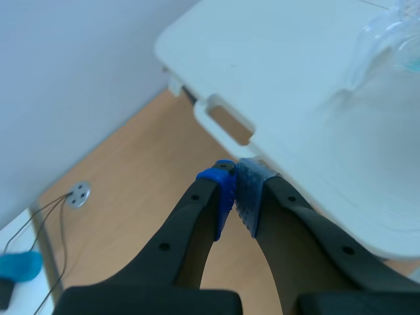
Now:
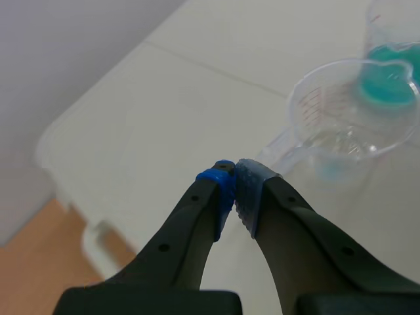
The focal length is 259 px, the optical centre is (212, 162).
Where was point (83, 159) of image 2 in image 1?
[186, 53]
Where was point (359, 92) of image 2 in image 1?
out of view
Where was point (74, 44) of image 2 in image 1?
out of view
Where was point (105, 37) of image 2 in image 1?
out of view
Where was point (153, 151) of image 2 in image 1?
[248, 48]
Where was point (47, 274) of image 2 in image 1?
[131, 165]
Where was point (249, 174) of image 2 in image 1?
on the gripper
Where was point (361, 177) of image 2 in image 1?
out of view
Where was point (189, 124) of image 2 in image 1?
[282, 27]
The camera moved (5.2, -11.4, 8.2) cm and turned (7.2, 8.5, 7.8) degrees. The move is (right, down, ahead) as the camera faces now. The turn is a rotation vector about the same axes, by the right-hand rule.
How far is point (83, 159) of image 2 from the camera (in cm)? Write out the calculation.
Same point in image 1: (186, 53)
Lens distortion: small
Without the rotation = (186, 53) rotated by (-7.2, -8.5, -7.8) degrees = (136, 94)
Disparity in y = 94 − 159 = -65 px
Pixels from centre = 94 − 162 = -68 px
Depth = (focal length × move down − pixels from centre × move ahead) ÷ disparity = (259 × (-11.4) − (-68) × 8.2) ÷ (-65) = (-2952.6 − (-557.6)) ÷ (-65) = -2395 ÷ (-65) = 36.8 cm
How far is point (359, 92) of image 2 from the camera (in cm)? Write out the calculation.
Same point in image 1: out of view, so can't triangulate
Depth by eye ≈ 29.8 cm
